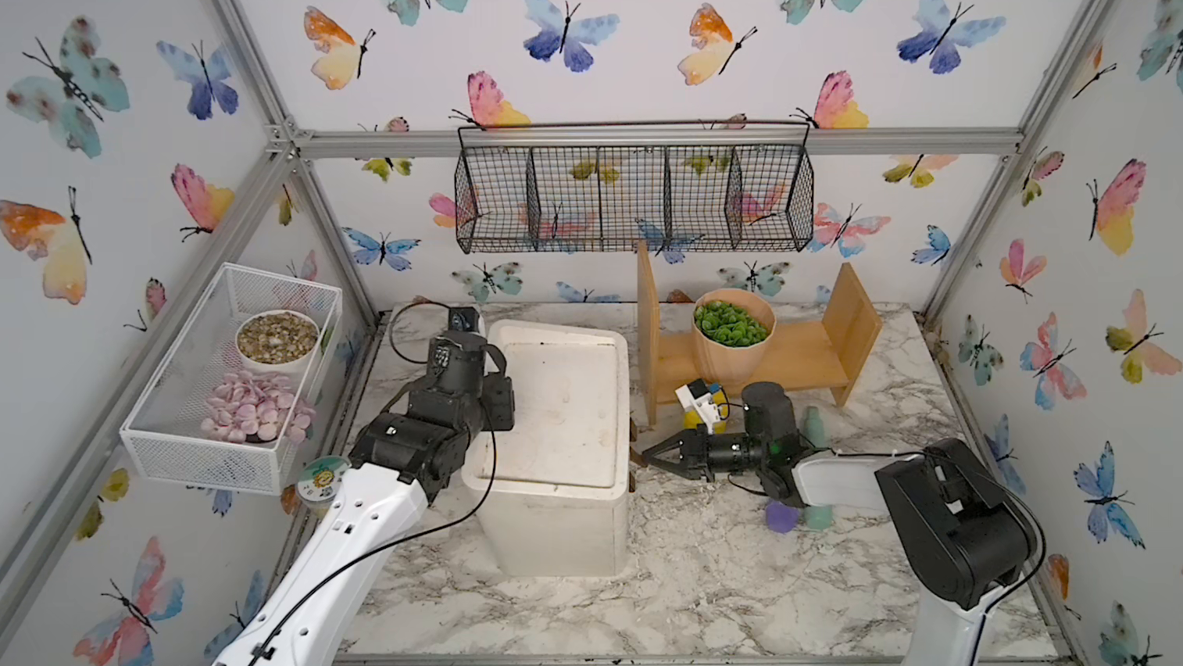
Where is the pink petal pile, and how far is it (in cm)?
(244, 406), 63.8 cm
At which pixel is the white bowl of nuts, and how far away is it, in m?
(267, 340), 0.732 m
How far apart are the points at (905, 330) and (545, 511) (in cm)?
87.2
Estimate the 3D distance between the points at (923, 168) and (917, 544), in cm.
75.1
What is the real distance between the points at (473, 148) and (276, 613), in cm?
74.0
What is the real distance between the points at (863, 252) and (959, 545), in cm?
77.5
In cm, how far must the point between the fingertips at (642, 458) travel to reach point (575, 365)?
17.2
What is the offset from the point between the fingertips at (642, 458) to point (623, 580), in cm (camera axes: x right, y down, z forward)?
-2.8, 18.6, 1.4
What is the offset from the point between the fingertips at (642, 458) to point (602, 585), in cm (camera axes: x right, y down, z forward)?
-5.9, 19.0, 0.5
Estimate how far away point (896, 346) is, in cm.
118.1
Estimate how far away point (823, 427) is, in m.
1.046
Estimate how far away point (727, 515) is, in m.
0.954
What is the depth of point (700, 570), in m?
0.894
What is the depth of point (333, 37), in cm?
84.9
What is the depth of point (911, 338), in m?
1.191
